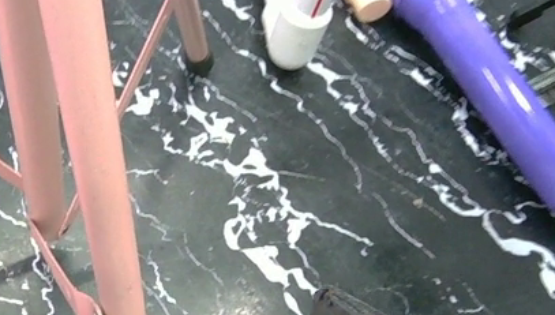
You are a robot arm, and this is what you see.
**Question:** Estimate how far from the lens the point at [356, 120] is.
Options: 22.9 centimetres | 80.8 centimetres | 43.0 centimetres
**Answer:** 43.0 centimetres

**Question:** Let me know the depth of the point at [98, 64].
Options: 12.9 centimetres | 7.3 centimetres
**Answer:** 12.9 centimetres

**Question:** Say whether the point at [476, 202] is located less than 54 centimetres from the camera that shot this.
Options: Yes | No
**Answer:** Yes

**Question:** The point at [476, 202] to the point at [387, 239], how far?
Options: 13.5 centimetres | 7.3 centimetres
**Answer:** 7.3 centimetres

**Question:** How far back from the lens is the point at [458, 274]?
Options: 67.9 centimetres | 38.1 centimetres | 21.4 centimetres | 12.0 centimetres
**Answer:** 38.1 centimetres

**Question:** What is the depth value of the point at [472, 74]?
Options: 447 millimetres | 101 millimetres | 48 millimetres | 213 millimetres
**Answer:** 447 millimetres

